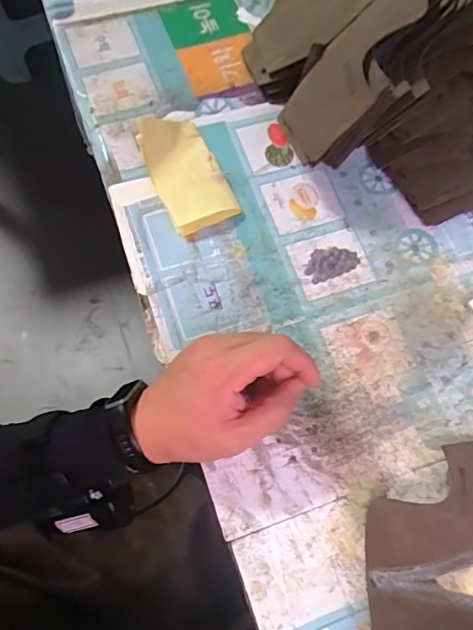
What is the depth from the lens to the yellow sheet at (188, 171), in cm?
46.5
